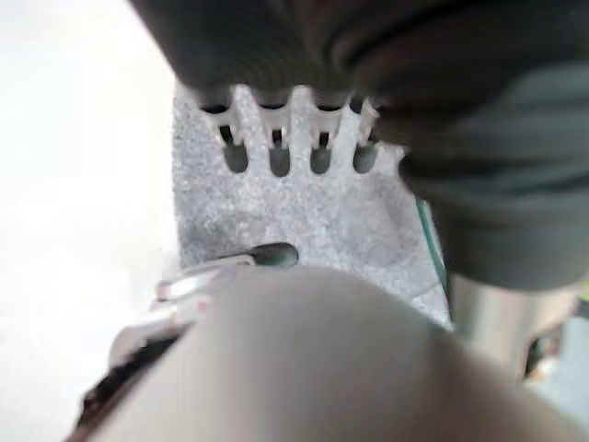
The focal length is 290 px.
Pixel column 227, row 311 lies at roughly 0.14m from the camera.
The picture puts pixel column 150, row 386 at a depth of 0.11m.
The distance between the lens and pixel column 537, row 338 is 0.07m.
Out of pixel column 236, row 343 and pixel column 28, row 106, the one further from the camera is pixel column 28, row 106.
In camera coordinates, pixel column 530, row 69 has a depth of 0.04m.
